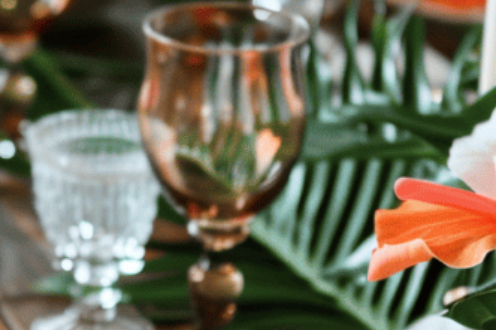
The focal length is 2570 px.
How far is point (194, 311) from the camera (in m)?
1.381
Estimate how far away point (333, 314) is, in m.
1.390
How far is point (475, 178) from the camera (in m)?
1.097
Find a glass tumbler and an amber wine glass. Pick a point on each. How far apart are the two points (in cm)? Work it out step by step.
Glass tumbler: at (93, 230), depth ≈ 138.4 cm
Amber wine glass: at (221, 126), depth ≈ 132.4 cm
Gap across the image ≈ 8.3 cm
Depth gap = 138.4 - 132.4 = 6.0 cm
Total distance = sqrt(gap across the image^2 + depth gap^2) = sqrt(8.3^2 + 6.0^2) = 10.2 cm
